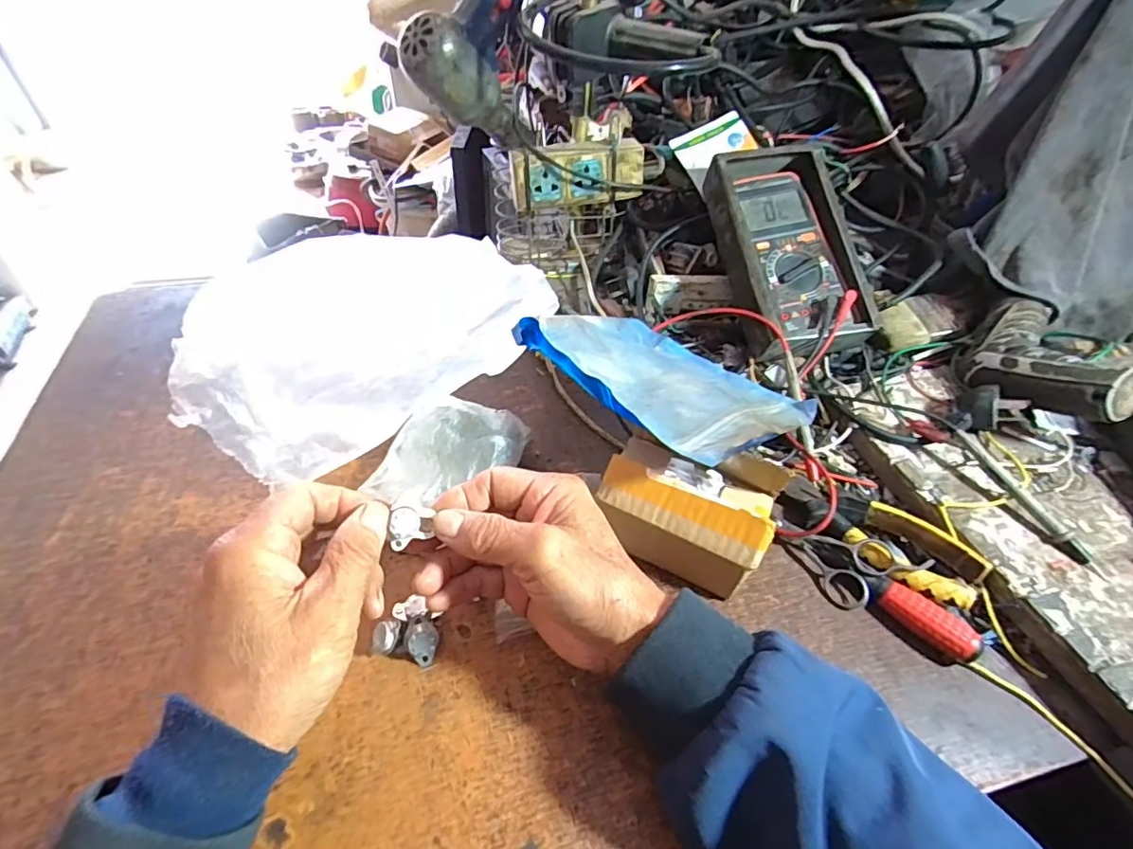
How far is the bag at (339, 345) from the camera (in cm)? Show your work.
Opposite edges: (177, 427), (510, 261)
Physical span ≈ 31.5 cm
Apparent span = √((510 - 177)² + (427 - 261)²) = 372 px
Focal length ≈ 560 px
Depth = focal length · physical span / apparent span = 560 · 31.5 / 372 = 47.4 cm
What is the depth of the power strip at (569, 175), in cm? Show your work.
Opposite edges: (511, 180), (644, 168)
Physical span ≈ 13.7 cm
Apparent span = √((644 - 511)² + (180 - 168)²) = 134 px
Depth = focal length · physical span / apparent span = 560 · 13.7 / 134 = 57.3 cm
